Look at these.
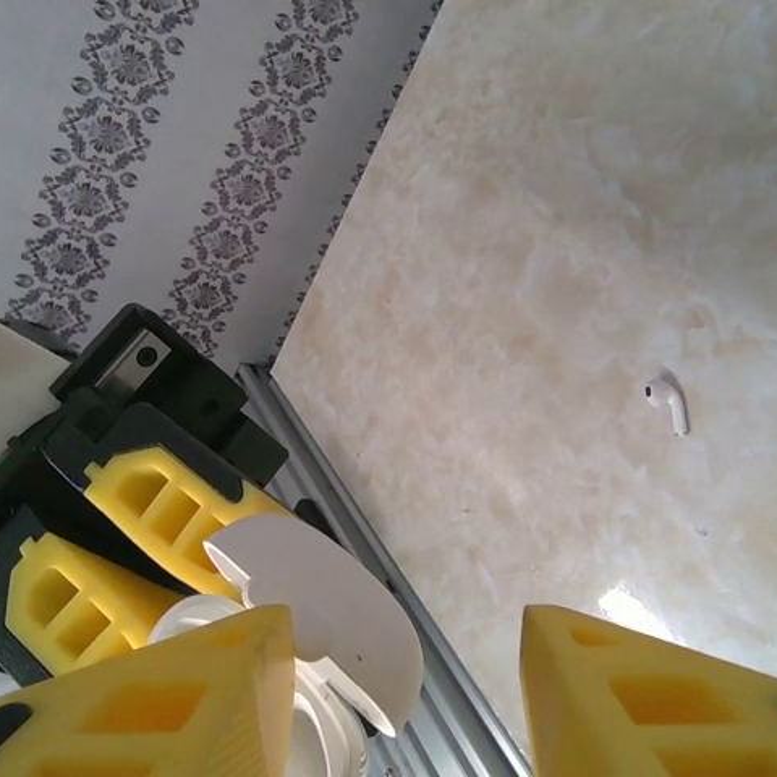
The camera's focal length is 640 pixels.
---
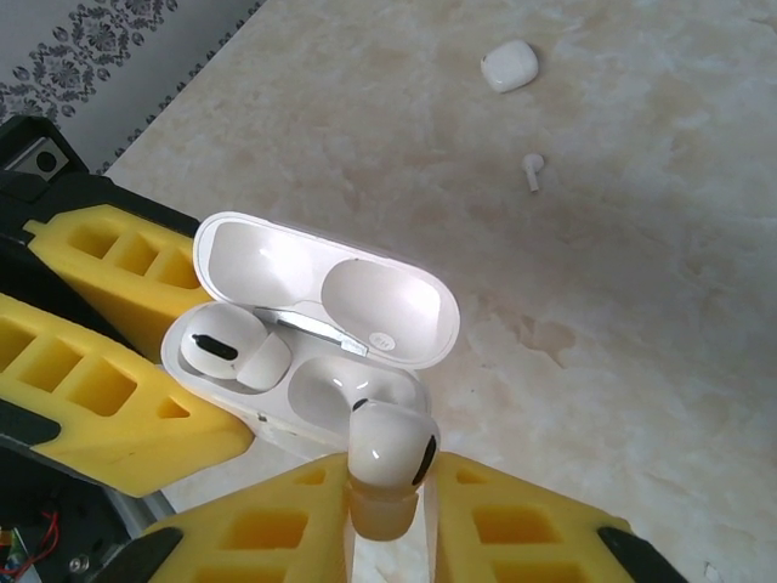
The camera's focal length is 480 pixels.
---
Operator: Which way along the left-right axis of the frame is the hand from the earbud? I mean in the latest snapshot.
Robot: Right
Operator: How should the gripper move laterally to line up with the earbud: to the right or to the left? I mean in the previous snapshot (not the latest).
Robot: Right
